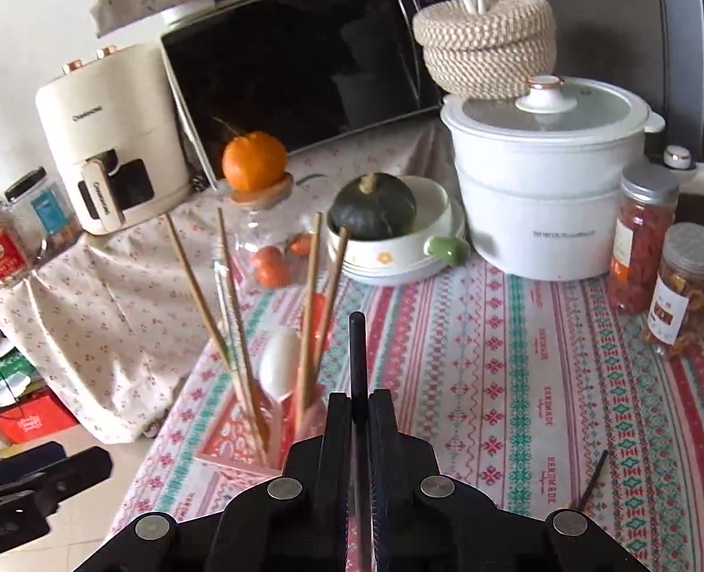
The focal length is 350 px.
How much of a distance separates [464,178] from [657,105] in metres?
0.363

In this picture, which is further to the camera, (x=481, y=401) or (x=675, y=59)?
(x=675, y=59)

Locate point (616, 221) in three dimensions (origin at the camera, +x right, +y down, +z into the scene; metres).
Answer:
(0.256, -0.063, 0.347)

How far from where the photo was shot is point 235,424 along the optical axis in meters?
0.300

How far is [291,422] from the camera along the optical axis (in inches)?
11.54

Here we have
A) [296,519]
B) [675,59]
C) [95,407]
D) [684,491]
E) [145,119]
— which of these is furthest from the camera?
[95,407]

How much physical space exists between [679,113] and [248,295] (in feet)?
2.222

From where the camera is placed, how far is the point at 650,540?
0.206 m

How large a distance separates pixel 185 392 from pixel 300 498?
0.433 metres

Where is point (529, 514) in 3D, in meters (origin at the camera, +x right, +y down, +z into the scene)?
(0.133, 0.172, 0.262)

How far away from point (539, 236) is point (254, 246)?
354mm

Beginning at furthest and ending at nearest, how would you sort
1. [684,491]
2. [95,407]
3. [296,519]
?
[95,407] > [684,491] > [296,519]

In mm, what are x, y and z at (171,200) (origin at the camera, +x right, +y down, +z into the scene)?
(-310, -146, 665)

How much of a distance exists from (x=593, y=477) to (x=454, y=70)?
429 millimetres

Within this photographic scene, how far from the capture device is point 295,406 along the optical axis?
28.3 cm

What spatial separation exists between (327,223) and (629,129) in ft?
1.193

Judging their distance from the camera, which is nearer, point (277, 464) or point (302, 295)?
point (277, 464)

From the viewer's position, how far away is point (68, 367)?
2.175 feet

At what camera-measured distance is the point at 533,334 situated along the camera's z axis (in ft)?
1.304

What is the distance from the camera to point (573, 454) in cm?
28.8

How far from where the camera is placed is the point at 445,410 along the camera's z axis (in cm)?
36.0

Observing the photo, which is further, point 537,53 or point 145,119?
point 145,119

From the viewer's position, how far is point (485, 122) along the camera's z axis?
39.1cm
